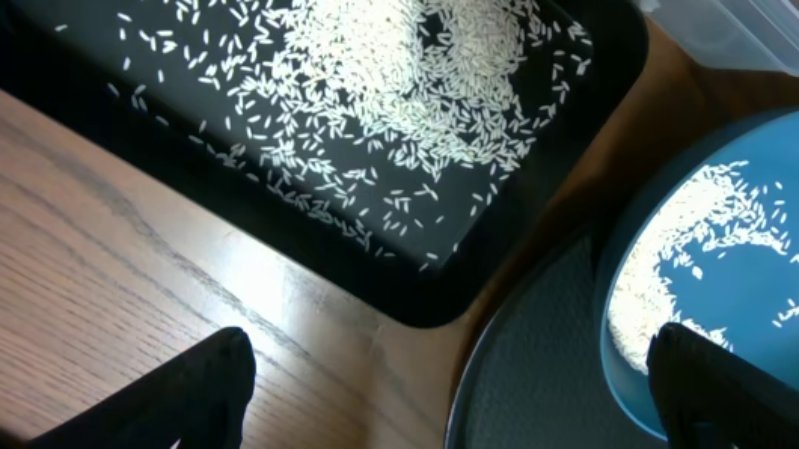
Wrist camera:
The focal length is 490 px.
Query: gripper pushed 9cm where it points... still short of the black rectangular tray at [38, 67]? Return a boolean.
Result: true
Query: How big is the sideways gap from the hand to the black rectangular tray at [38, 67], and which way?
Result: left 199mm
